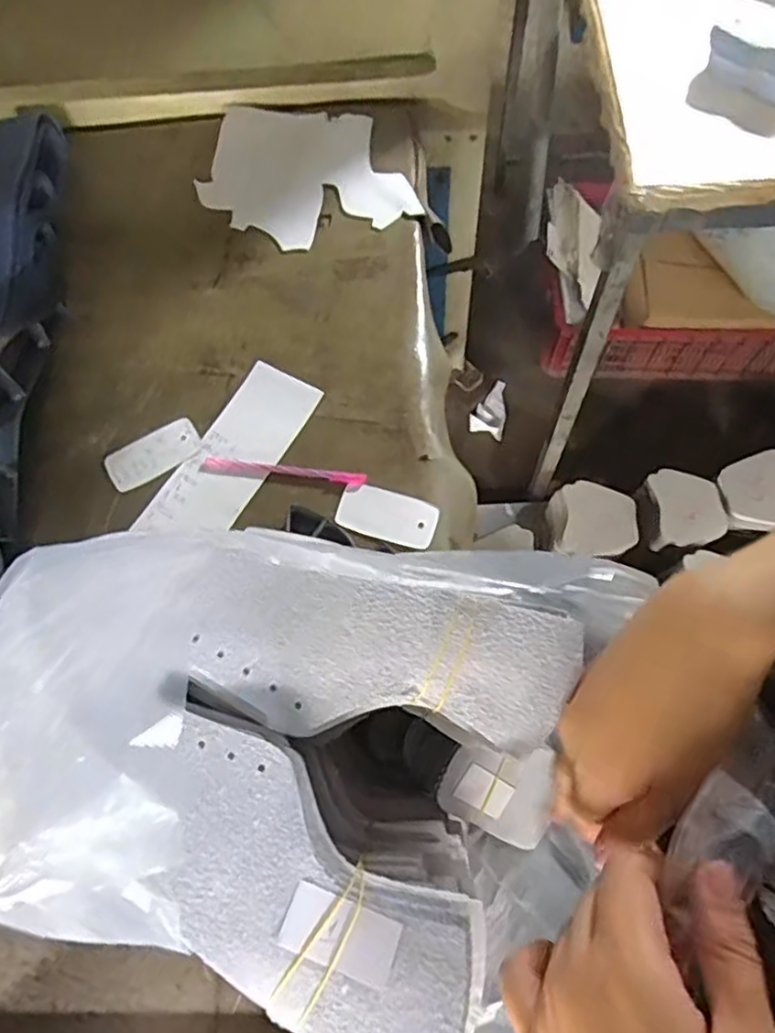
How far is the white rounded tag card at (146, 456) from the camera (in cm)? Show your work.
Opposite edges: (108, 478), (197, 432)
Real size across the view ≈ 11.2 cm
Apparent size = √((197 − 108)² + (478 − 432)²) = 100 px
Focal length ≈ 650 px
Distance = focal length × real size / apparent size = 650 × 11.2 / 100 = 72.8 cm
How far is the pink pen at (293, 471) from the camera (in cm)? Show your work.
Opposite edges: (202, 463), (366, 482)
Real size across the view ≈ 17.9 cm
Apparent size = √((366 − 202)² + (482 − 463)²) = 165 px
Distance = focal length × real size / apparent size = 650 × 17.9 / 165 = 70.5 cm
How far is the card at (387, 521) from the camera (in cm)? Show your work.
Opposite edges: (339, 501), (436, 530)
Real size across the view ≈ 10.6 cm
Apparent size = √((436 − 339)² + (530 − 501)²) = 101 px
Distance = focal length × real size / apparent size = 650 × 10.6 / 101 = 68.2 cm
